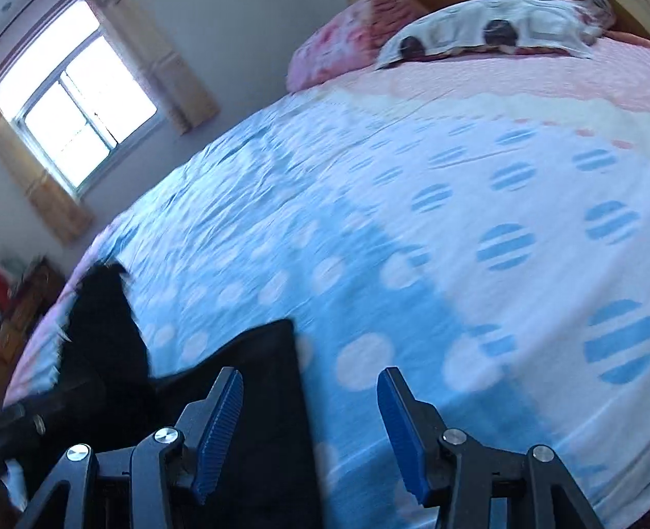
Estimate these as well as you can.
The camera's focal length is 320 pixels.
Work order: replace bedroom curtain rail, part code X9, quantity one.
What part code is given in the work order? The part code is X9.
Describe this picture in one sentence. A robot's gripper jaws are in front of a bed with a blue and white patterned cover, with a black cloth lying on its near edge and a bright window behind.
I need the actual distance from point (529,383) to the dotted bedspread seen at (459,271), not the on-screen one. Give it in inches. A rough figure will do. Answer in a sentence. As the crow flies, point (529,383) to the dotted bedspread seen at (459,271) is 3 in.
What depth would a depth sensor at the camera report for point (529,383), in inches? A rough figure will do. Answer in a sentence. Point (529,383) appears at a camera distance of 4 in.
how about the dotted bedspread seen at (459,271), is it farther than 3.5 in from the camera
(Y/N) Y.
Point (136,293) from point (270,68), distance, in inches? A rough figure will do. Answer in a sentence. In the real scene, point (136,293) and point (270,68) are separated by 83 in, point to point.
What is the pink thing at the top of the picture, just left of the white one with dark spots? It is a pillow.
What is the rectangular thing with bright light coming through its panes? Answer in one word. Window
